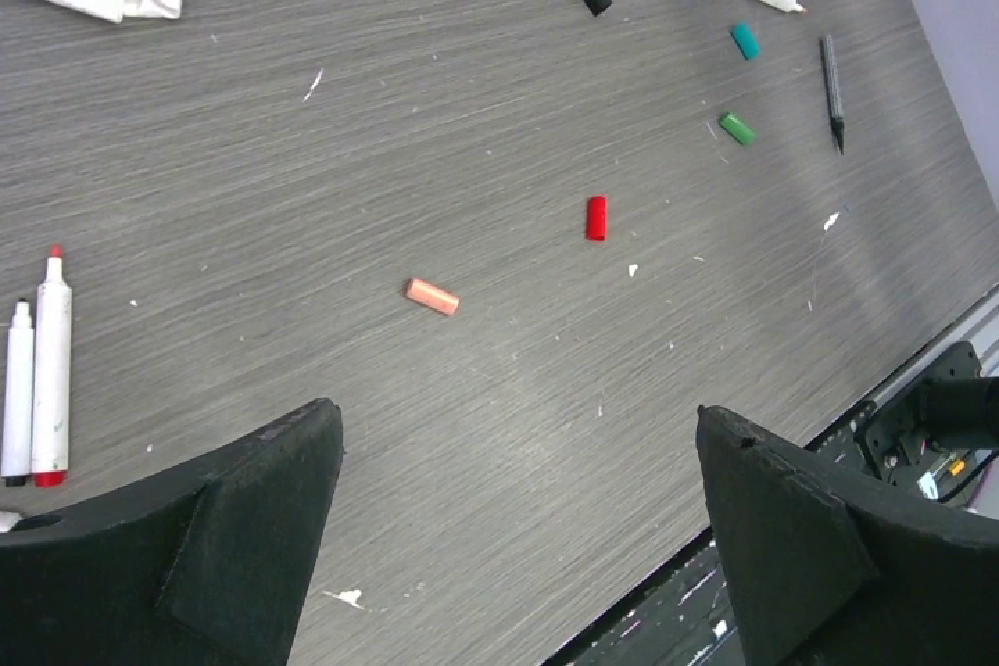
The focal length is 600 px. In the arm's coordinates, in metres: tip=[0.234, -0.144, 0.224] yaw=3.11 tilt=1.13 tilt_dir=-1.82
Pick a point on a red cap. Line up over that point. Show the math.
Red cap: at (47, 479)
Where the gripper would land: (363, 439)
Gap right in the picture: about -0.140 m
Gap up in the picture: about -0.021 m
Picture right, in the arm's axes = (cos(yaw), sin(yaw)) = (cos(3.11), sin(3.11)) = (-1.000, 0.032)
Picture up, in the arm's axes = (-sin(yaw), cos(yaw)) = (-0.032, -1.000)
Move = gap right * picture right + gap up * picture up = -0.140 * (-1.000, 0.032) + (-0.021) * (-0.032, -1.000) = (0.141, 0.017) m
Target = tip + move = (0.234, -0.144) + (0.141, 0.017) = (0.375, -0.127) m
Distance to move = sqrt(0.141^2 + 0.017^2) = 0.142 m
Lined up before moving (within 0.02 m)? 0.142 >= 0.02, so no
